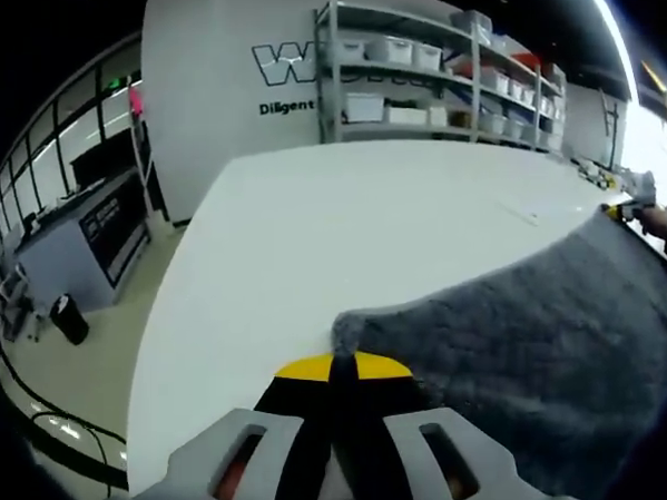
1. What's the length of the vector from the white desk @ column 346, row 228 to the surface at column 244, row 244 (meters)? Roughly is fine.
About 0.11 m apart.
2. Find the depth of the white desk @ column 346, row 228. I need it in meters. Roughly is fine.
I'd say 0.24 m.
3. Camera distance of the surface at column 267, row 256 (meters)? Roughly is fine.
Its depth is about 0.21 m.
